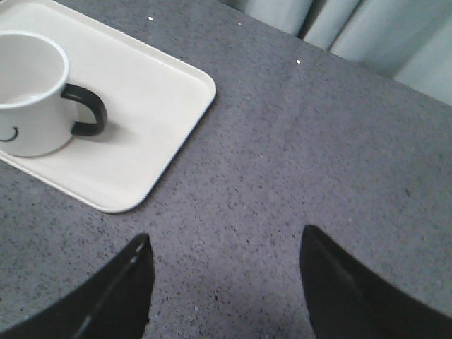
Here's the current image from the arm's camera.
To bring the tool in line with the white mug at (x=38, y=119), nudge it left.
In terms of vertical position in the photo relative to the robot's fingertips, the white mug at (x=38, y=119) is further up.
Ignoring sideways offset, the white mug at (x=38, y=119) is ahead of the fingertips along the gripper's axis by 21 cm.
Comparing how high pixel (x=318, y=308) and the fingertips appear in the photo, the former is lower.
